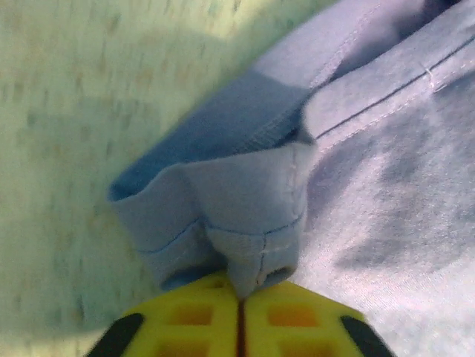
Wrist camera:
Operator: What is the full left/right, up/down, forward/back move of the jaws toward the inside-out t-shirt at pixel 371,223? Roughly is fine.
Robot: right by 5 cm / up by 1 cm / forward by 2 cm
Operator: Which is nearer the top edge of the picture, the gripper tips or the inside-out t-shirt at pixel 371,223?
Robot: the inside-out t-shirt at pixel 371,223
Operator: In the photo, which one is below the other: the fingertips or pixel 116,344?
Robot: pixel 116,344
